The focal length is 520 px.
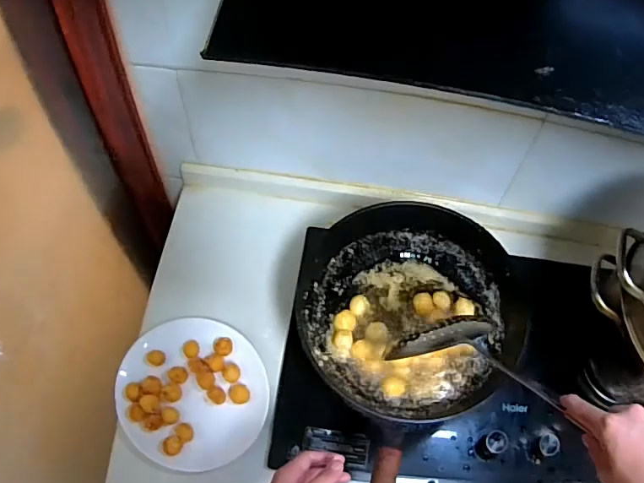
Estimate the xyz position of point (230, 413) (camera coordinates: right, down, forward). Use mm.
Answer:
(-143, 265, 766)

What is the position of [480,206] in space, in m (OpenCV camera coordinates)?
(0.288, -0.064, 0.913)

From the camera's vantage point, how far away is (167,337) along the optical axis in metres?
0.83

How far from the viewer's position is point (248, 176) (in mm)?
958

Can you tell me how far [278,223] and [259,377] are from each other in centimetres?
27.5

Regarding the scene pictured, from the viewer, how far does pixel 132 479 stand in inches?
27.60

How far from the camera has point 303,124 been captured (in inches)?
32.38

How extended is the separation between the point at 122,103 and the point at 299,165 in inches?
13.38

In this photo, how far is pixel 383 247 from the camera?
2.652 feet

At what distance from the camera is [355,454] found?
744 millimetres

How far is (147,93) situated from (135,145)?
0.328 ft

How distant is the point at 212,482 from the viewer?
70.0cm

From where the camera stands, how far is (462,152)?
815 mm

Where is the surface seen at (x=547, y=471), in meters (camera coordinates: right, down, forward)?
(0.367, 0.384, 0.740)

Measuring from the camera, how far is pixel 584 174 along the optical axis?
31.51 inches
